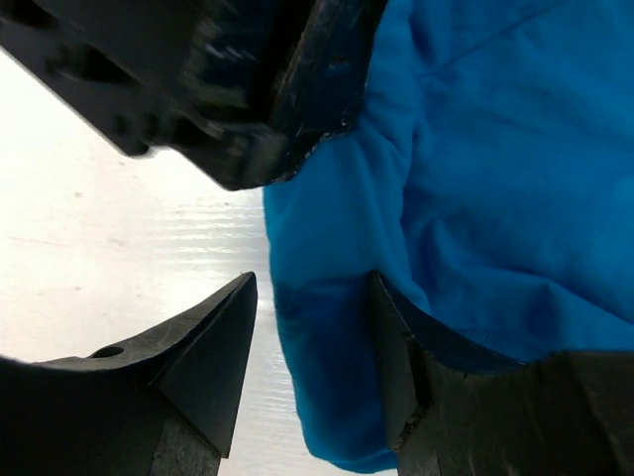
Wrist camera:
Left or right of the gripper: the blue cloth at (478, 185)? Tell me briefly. Right for the blue cloth.
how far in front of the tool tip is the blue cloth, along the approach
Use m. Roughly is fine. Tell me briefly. 0.03 m along the approach axis.
